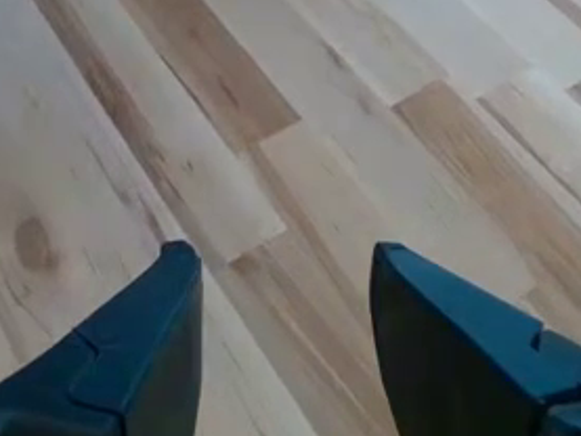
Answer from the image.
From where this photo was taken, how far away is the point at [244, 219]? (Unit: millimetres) 338 mm.
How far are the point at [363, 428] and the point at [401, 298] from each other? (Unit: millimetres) 219 mm.
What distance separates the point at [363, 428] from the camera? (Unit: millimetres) 297 mm.
